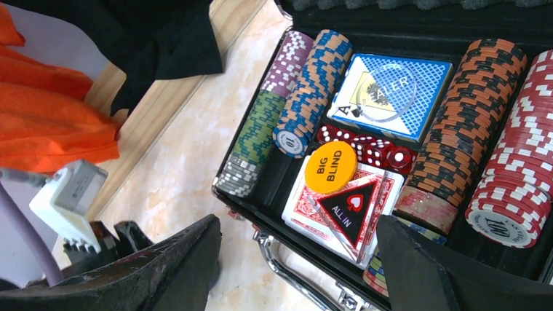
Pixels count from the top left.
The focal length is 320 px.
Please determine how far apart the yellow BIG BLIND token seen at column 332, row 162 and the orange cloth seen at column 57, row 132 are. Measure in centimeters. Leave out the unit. 39.3
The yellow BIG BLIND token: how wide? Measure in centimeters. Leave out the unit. 4.7
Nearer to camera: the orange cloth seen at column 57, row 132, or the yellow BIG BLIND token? yellow BIG BLIND token
